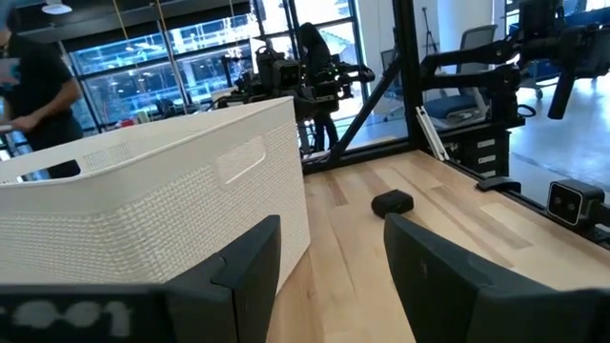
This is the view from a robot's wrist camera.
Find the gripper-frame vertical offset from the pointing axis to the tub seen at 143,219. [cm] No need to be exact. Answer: Move 4 centimetres down.
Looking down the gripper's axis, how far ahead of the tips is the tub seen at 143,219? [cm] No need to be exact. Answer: Roughly 8 centimetres ahead of the tips.
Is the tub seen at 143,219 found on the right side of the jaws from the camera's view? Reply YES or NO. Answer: NO.
